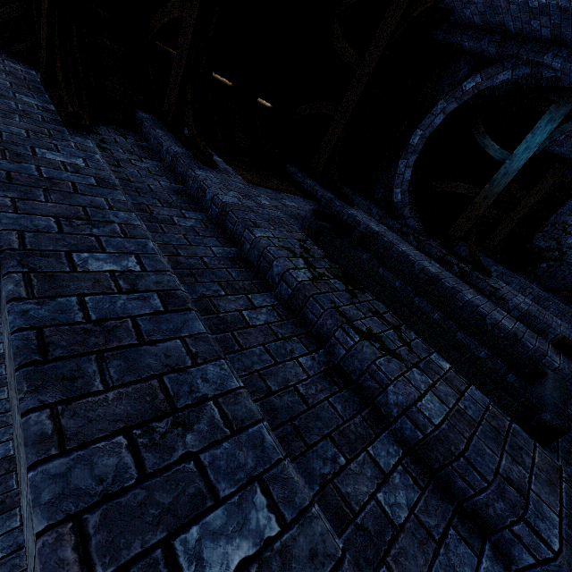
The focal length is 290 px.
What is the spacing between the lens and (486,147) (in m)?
8.01

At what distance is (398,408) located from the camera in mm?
2018

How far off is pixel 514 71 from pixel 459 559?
9.51m

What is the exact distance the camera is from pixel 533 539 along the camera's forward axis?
5.05 ft

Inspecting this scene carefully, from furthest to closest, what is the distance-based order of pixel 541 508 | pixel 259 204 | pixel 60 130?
pixel 259 204 > pixel 60 130 > pixel 541 508

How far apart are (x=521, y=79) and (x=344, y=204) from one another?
17.0 ft

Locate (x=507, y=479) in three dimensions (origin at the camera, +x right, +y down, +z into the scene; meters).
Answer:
(1.35, 1.18, 1.74)

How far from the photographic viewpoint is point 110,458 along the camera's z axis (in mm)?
950

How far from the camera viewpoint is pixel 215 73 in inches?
265

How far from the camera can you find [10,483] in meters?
3.12

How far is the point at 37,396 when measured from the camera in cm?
100

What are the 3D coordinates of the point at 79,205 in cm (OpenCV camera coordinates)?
(-145, -57, 200)

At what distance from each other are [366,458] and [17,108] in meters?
4.34

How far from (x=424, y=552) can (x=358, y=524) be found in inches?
15.4

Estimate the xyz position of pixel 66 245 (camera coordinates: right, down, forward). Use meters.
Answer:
(-1.26, -0.23, 1.64)

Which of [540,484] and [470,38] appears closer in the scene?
[540,484]

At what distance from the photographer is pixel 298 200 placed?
20.9ft

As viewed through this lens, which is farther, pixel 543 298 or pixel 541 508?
pixel 543 298

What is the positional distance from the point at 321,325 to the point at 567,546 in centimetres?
185

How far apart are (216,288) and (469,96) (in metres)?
8.79

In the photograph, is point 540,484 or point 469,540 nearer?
point 469,540

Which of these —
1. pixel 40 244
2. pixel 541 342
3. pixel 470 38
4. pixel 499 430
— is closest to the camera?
pixel 40 244

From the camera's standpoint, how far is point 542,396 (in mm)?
3148
